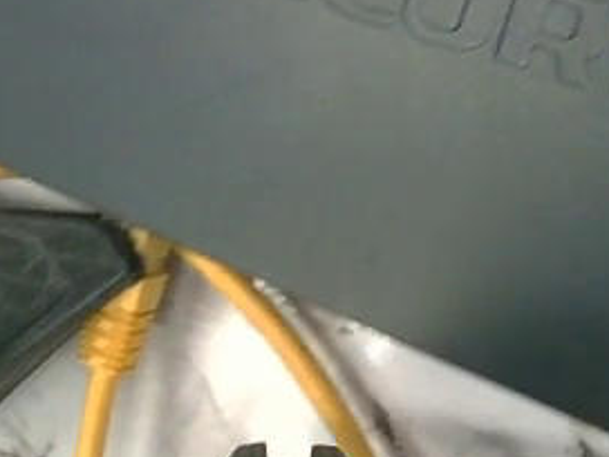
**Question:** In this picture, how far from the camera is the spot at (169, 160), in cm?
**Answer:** Around 15 cm

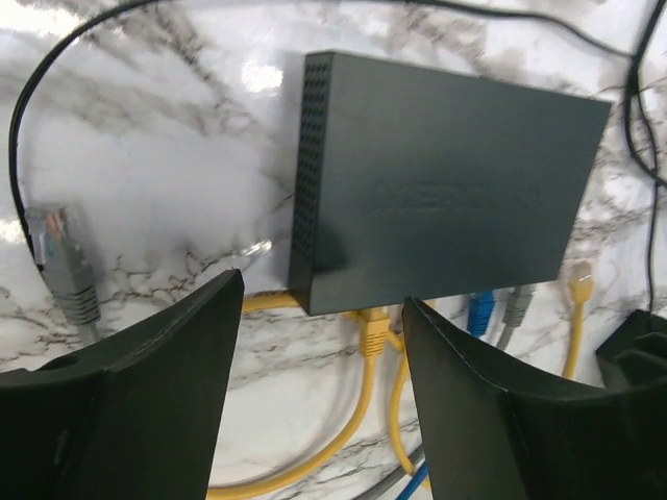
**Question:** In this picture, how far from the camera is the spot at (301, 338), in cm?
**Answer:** Around 20 cm

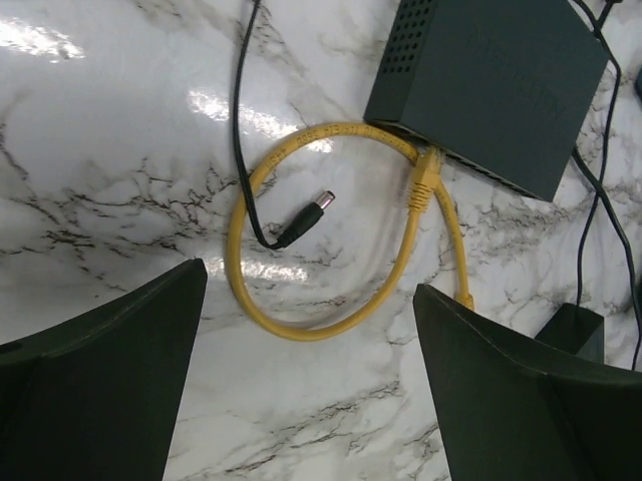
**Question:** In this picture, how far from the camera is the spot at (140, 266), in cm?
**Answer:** Around 15 cm

